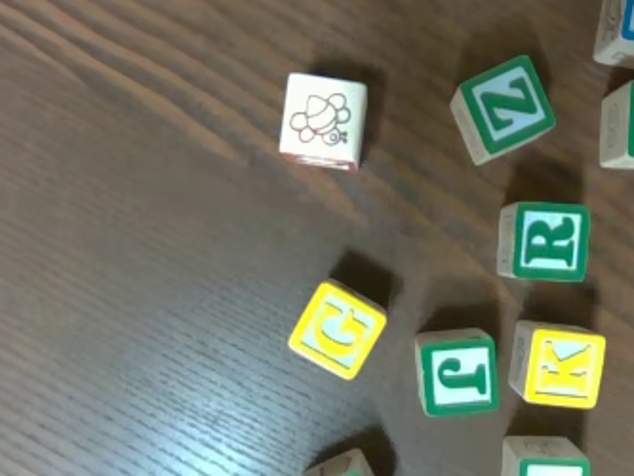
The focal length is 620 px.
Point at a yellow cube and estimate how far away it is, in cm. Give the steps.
Position in the image: (339, 324)
Edges: (318, 364), (357, 295)
Span in pixels = √((357 - 318)² + (364 - 295)²) = 79 px
Physical span ≈ 3.2 cm
Depth = focal length · physical span / span in pixels = 620 · 3.2 / 79 = 25.1 cm
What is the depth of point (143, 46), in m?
0.261
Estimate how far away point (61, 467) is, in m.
0.278
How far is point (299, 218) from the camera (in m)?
0.270
